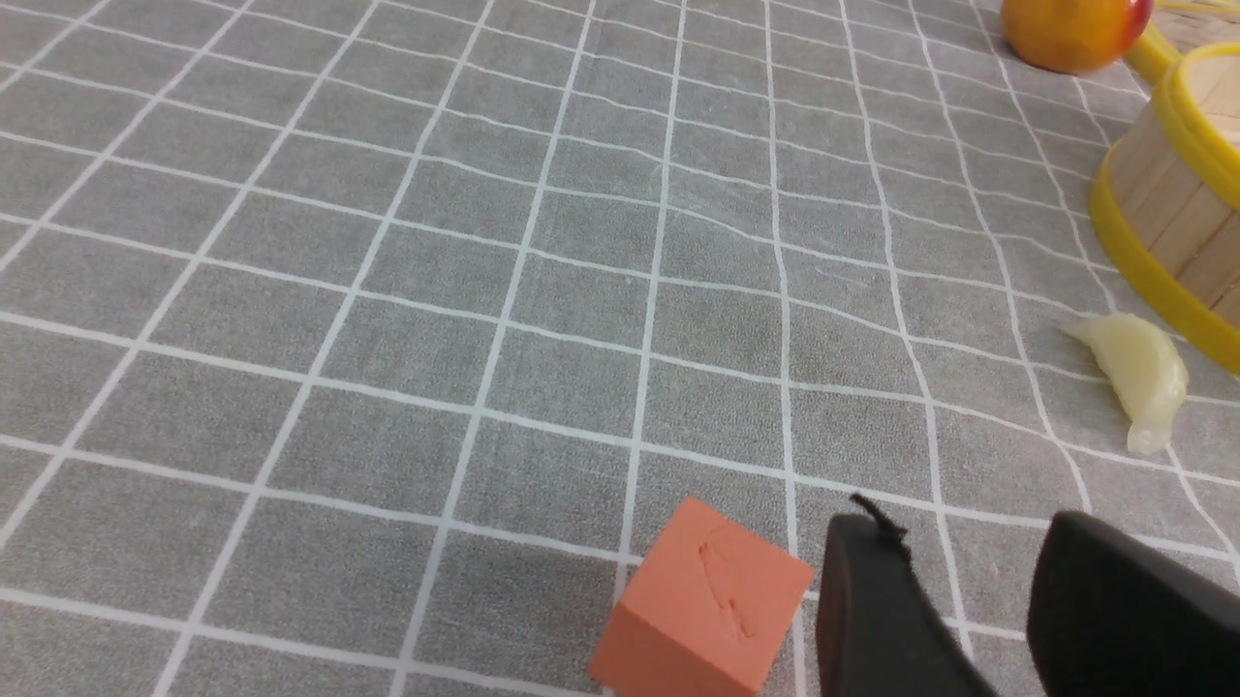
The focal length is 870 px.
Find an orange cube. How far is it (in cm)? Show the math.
Pixel: (702, 605)
Edge pixels: (629, 581), (773, 663)
Size in pixels = √((773 − 629)² + (663 − 581)²) = 166 px
True size ≈ 3.4 cm
Distance from the camera = focal length × true size ÷ size in pixels = 870 × 3.4 ÷ 166 = 17.8 cm
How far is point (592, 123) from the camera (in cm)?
38.1
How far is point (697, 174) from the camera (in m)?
0.371
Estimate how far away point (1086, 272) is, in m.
0.389
